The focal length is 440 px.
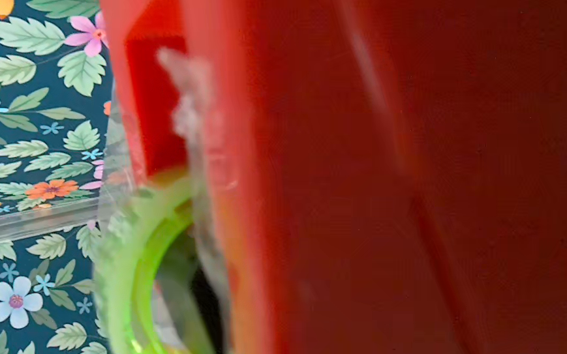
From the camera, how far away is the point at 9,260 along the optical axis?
0.70m

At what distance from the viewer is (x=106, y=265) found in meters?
0.06

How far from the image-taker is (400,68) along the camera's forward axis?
5.1cm

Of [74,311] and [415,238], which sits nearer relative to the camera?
[415,238]

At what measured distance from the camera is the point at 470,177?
0.180 feet

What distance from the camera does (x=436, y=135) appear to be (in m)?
0.05

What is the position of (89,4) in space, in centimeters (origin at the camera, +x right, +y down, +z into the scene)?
(-16.1, -13.3, 35.5)

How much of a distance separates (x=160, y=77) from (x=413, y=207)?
1.85 inches

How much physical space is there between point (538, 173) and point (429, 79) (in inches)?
0.73

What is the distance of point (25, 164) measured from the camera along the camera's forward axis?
1.813ft

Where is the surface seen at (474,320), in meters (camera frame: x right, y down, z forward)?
(0.022, 0.016, 0.056)

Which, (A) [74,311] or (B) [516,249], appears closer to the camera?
(B) [516,249]

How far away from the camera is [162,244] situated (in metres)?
0.06

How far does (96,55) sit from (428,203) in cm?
42.7

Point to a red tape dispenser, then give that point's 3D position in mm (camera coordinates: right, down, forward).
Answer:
[452, 268], at (19, 10, 54)

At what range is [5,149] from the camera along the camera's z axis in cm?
49.8

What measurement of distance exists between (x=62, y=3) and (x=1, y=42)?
0.07 m

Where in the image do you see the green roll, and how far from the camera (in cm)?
(147, 337), 6.0 cm
